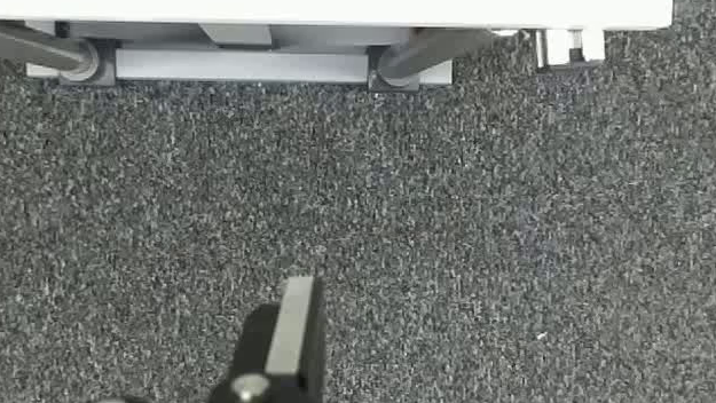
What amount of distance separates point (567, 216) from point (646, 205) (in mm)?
135

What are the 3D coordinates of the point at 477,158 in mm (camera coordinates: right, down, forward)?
(192, -69, 1256)

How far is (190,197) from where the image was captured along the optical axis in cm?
122.7

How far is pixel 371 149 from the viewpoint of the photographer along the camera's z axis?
1.242m

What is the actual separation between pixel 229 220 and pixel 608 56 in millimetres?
661

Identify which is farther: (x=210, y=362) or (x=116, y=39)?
(x=210, y=362)

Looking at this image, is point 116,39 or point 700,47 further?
point 700,47

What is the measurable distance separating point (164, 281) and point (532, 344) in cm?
60.5

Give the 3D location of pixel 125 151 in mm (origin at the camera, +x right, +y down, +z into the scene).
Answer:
(-356, -76, 1214)

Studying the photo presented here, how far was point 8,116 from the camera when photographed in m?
1.195

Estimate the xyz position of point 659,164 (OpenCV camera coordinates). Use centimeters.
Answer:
(49.7, -6.1, 128.0)

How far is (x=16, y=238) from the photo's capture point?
1212 mm

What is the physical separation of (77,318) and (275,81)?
484 millimetres

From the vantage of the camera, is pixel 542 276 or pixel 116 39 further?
pixel 542 276

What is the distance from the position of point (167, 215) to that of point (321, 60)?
0.342m

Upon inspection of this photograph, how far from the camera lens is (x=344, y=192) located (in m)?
1.245

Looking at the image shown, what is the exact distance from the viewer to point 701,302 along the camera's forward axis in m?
1.308

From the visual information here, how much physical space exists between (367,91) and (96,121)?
16.38 inches

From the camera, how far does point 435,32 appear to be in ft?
2.384

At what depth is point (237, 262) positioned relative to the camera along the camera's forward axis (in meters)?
1.241

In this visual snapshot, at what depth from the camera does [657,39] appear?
126.0cm
